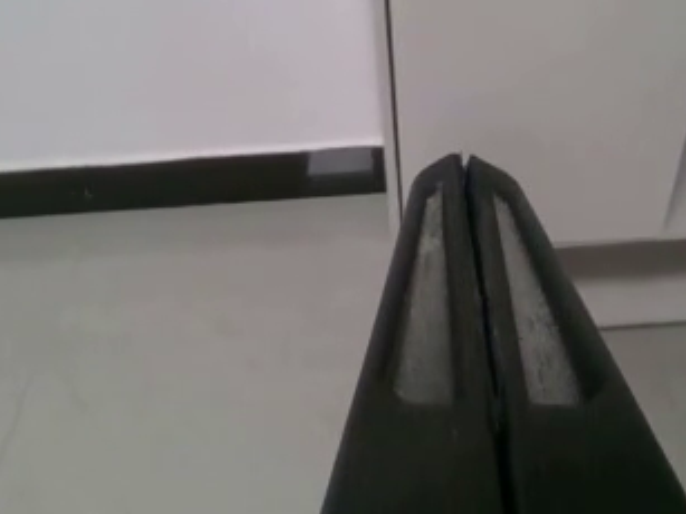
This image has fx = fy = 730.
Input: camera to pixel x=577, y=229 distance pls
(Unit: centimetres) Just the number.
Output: 63.1
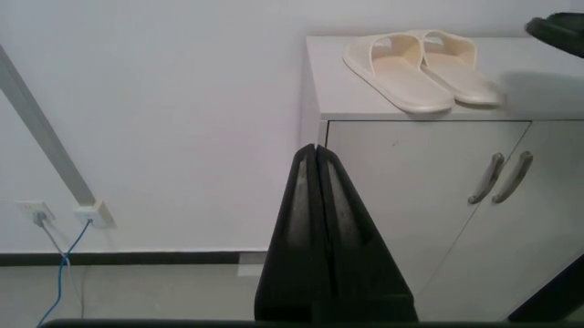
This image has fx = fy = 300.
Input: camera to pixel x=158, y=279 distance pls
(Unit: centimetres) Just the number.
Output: 92.0
